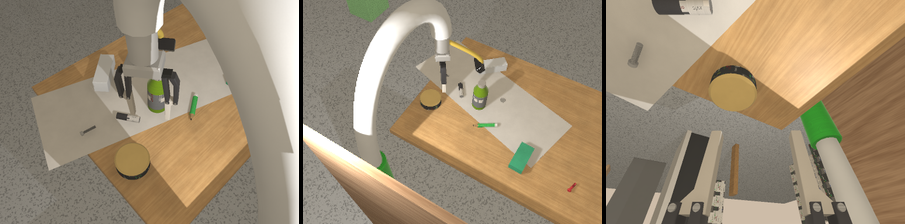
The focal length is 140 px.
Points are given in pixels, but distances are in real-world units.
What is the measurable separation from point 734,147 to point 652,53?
183.9cm

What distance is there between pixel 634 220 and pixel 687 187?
1101mm

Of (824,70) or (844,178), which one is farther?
(844,178)

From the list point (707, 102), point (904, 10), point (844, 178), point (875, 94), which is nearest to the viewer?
point (904, 10)

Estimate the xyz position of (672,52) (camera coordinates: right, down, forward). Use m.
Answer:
(-0.129, -0.094, 0.218)

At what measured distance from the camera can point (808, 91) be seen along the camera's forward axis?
0.292 meters

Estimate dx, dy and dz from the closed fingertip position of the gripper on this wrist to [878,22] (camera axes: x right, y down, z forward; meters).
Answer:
(0.181, -0.153, 0.074)

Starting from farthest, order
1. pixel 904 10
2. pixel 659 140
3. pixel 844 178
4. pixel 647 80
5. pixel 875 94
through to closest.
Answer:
pixel 659 140 > pixel 875 94 > pixel 844 178 > pixel 647 80 > pixel 904 10

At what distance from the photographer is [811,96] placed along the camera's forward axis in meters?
0.303

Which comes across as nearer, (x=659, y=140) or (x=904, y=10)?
(x=904, y=10)

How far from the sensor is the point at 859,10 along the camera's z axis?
192 mm

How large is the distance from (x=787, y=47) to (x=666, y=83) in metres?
0.225

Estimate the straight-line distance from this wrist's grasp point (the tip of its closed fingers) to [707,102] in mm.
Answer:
1340

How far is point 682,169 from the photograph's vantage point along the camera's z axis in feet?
4.661

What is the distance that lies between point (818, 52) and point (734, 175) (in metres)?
1.707

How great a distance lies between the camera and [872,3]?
187 millimetres

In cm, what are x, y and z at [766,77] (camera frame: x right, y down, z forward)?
(2.1, -6.4, 26.3)

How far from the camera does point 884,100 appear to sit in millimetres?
414

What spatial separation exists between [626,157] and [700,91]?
267.0cm

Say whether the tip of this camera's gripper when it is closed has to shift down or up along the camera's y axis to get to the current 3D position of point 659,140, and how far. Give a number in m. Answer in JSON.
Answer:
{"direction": "down", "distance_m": 0.346}

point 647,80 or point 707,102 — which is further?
point 707,102

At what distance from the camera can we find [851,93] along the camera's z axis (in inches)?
19.88

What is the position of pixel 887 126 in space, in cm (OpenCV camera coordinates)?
(36.6, 4.1, 38.6)

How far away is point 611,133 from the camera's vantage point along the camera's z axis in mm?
1654

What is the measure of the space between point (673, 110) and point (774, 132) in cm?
119.8

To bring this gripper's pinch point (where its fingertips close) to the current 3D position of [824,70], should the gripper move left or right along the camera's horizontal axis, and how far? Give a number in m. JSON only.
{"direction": "right", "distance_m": 0.126}

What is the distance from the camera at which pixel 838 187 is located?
0.311 m
